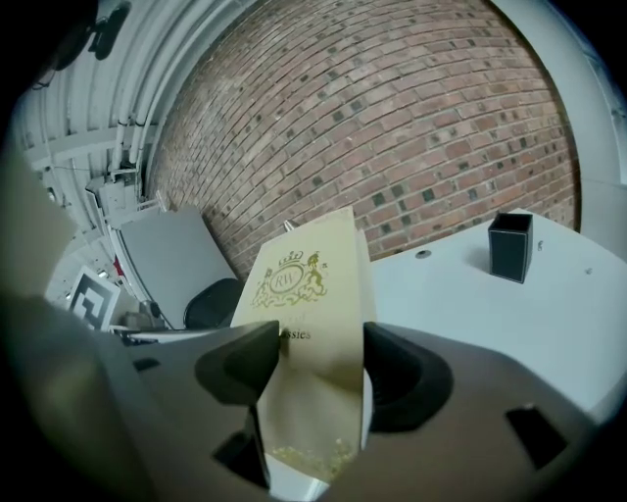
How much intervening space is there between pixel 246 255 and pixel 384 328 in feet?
3.105

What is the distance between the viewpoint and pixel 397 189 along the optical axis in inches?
18.85

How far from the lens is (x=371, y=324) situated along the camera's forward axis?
80 millimetres

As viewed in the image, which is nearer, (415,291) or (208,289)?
(415,291)

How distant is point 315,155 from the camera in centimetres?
52.1

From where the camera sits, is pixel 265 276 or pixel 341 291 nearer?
pixel 341 291

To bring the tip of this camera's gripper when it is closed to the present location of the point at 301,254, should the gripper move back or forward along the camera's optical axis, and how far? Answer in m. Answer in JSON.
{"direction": "forward", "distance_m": 0.023}

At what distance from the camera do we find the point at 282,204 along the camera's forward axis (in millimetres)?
654

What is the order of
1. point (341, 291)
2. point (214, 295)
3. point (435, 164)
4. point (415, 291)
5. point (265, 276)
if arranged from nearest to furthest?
point (341, 291) < point (265, 276) < point (415, 291) < point (435, 164) < point (214, 295)

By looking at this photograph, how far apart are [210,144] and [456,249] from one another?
4.165ft

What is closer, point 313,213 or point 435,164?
point 435,164

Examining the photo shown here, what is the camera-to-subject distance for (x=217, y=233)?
906mm

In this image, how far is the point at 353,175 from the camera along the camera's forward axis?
51.0 centimetres

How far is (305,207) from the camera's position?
62.5 cm

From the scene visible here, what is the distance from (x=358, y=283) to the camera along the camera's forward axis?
0.316ft

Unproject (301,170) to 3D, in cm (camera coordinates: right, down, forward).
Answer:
(-7.3, -32.9, 56.3)

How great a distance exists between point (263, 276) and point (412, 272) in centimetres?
43.9

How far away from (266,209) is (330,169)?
1.180 ft

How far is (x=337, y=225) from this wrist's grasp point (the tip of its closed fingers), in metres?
0.081

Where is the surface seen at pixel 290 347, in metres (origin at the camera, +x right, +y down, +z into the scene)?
(-0.020, 0.067, 0.090)

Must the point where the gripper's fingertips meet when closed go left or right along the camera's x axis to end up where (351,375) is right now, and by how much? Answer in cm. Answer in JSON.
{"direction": "right", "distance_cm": 2.4}

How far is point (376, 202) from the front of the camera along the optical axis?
0.522 m

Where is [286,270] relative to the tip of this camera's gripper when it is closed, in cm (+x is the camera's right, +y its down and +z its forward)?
(-2.2, -3.5, 2.2)

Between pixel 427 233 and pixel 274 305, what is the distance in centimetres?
60.5

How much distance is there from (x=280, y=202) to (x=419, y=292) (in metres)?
0.632

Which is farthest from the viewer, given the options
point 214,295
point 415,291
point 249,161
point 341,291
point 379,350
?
point 214,295

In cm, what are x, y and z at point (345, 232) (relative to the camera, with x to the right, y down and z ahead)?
(2.2, -1.4, 12.1)
